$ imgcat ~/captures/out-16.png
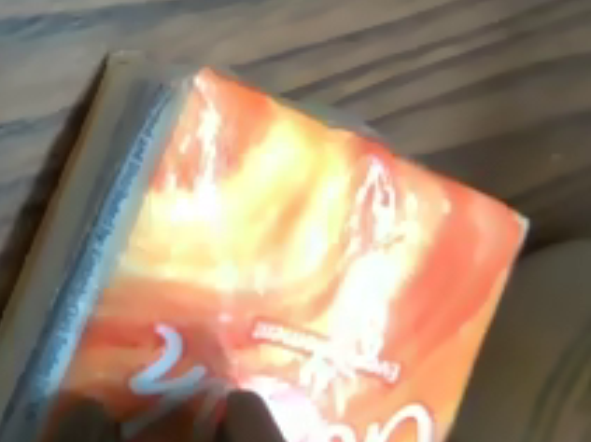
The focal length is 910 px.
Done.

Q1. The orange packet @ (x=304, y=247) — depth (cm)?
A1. About 10.0 cm

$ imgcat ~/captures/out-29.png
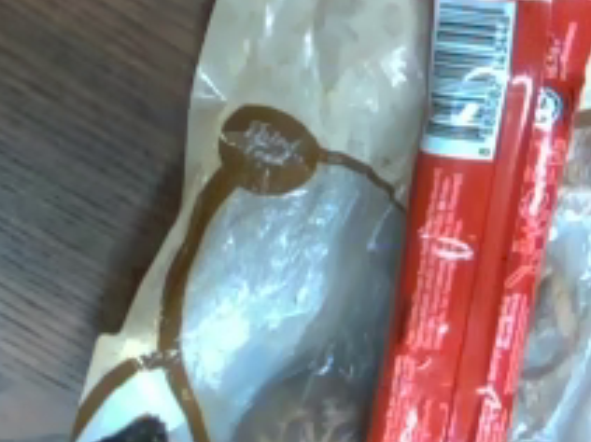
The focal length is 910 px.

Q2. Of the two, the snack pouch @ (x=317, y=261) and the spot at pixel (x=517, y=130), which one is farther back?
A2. The snack pouch @ (x=317, y=261)

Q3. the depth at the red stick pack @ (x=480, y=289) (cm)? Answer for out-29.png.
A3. About 20.0 cm

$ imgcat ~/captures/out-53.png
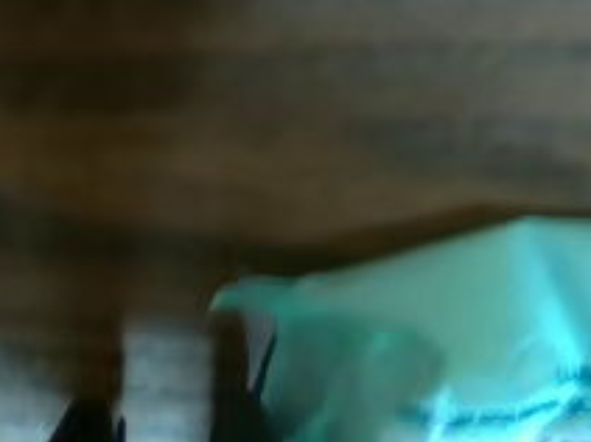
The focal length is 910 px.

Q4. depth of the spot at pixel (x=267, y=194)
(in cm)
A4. About 9.1 cm

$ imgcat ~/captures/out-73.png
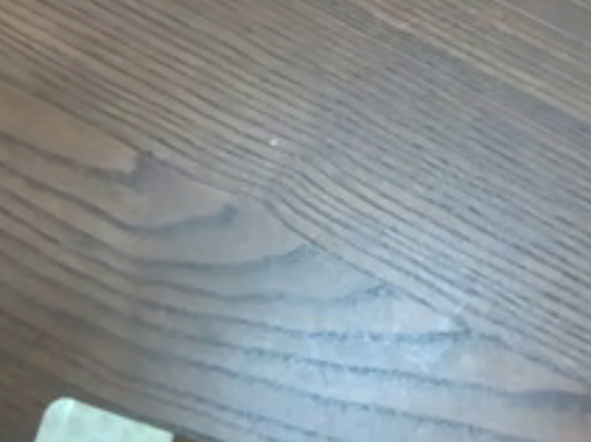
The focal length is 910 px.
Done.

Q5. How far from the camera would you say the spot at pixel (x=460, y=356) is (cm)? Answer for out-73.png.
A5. About 34.1 cm

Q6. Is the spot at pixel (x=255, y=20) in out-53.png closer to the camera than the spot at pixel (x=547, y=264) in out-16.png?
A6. Yes

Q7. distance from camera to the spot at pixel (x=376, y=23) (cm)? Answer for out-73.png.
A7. About 34.8 cm

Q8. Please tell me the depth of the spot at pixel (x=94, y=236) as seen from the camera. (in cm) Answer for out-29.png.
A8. About 22.9 cm

